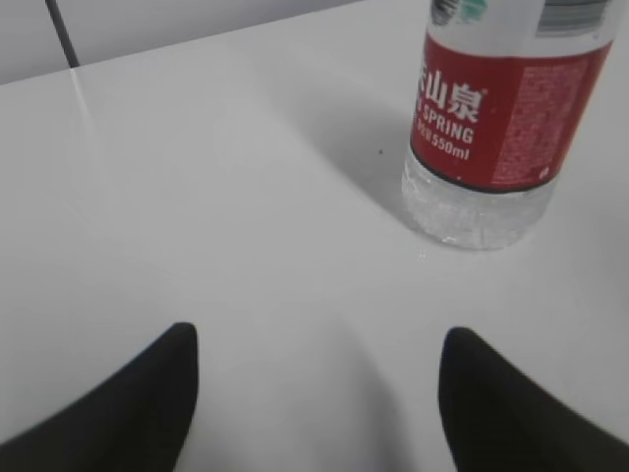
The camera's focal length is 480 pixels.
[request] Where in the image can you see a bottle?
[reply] (496, 128)
